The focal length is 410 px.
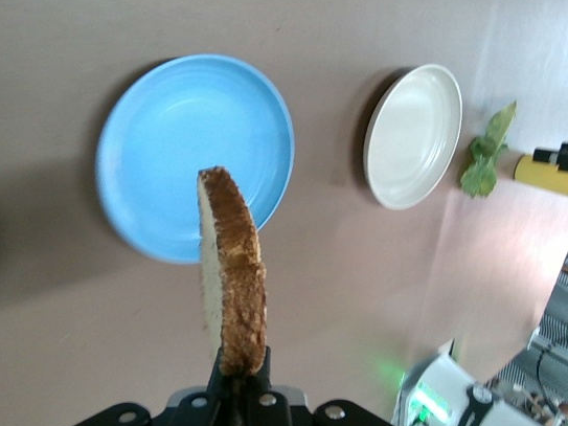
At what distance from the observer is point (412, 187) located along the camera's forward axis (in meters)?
0.62

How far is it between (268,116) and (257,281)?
29.6 cm

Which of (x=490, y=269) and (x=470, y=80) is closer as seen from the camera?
(x=470, y=80)

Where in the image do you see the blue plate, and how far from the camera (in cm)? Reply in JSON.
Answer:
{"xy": [194, 155], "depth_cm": 38.8}

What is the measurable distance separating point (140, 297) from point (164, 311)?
3.6 cm

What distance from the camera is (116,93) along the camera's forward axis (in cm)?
33.5

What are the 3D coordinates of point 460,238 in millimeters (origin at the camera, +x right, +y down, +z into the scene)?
(348, 50, 809)

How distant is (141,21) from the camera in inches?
12.94

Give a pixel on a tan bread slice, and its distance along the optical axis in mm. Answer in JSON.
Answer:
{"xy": [232, 275], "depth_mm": 148}

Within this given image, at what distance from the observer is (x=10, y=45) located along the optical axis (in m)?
0.28

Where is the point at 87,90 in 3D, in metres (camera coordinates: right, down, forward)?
(-0.159, -0.099, 0.321)

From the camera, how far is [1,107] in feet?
0.95

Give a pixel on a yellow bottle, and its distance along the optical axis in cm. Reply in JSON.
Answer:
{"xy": [550, 169], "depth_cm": 80.9}

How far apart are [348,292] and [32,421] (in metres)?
0.44

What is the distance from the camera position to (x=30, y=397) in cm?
37.7

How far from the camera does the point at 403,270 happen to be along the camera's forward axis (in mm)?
717

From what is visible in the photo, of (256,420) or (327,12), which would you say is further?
(327,12)

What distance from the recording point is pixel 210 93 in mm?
378

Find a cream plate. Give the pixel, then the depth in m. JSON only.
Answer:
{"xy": [413, 134], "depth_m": 0.592}

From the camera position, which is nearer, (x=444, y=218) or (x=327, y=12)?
(x=327, y=12)

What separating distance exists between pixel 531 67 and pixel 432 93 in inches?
12.21
